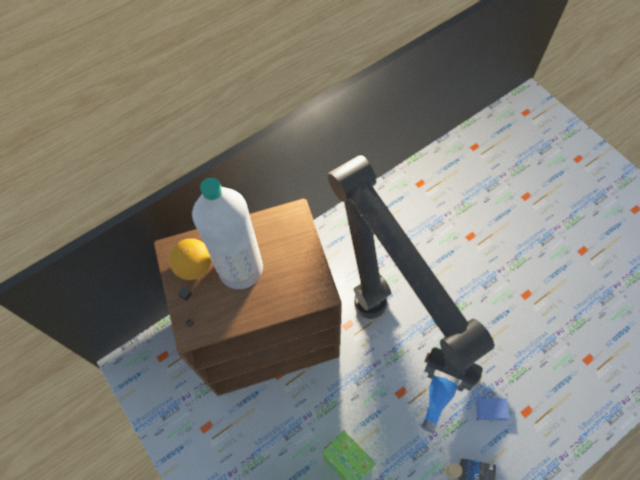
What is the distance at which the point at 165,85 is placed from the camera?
2.849m

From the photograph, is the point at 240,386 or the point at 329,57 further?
the point at 329,57

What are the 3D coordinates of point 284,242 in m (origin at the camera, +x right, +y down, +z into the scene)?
(-0.072, 0.005, 1.157)

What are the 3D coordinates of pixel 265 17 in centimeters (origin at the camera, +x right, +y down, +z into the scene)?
(-29.0, -118.4, 304.1)

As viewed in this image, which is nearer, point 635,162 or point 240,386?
point 240,386

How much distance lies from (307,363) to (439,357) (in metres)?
0.399

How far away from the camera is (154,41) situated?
2981mm

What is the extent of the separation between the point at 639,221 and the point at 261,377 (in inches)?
44.92

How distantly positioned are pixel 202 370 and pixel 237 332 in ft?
0.801

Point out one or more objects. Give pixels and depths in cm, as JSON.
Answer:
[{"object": "box", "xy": [492, 409], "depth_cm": 137.2}]

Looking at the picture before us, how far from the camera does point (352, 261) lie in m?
1.584

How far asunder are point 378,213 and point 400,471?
0.650 m

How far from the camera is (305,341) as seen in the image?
52.85 inches

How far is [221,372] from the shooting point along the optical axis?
51.74 inches

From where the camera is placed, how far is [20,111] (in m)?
2.795

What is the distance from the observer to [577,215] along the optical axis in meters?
1.633

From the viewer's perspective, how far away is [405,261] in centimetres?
107.2

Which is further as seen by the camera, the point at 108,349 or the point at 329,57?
the point at 329,57
